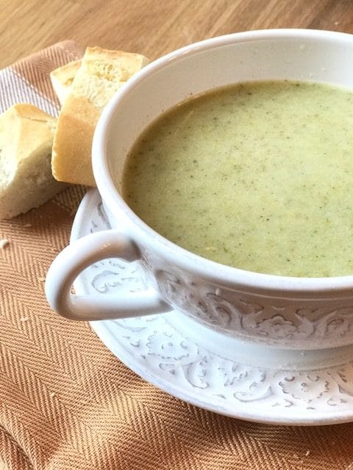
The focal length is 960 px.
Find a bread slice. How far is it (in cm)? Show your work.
Pixel: (88, 110)
Edges: (60, 181), (113, 51)
Apparent span = sqrt((113 - 60)^2 + (181 - 51)^2) = 140 px
Actual span: about 6.5 cm
Distance = focal length * actual span / apparent span = 960 * 6.5 / 140 = 44.6 cm
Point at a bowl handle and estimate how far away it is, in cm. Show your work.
Pixel: (98, 302)
Edges: (52, 265), (171, 308)
Apparent span = sqrt((171 - 52)^2 + (308 - 265)^2) = 127 px
Actual span: about 4.6 cm
Distance = focal length * actual span / apparent span = 960 * 4.6 / 127 = 34.8 cm
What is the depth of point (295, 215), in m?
0.375
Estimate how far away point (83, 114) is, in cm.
44.2
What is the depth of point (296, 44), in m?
0.431
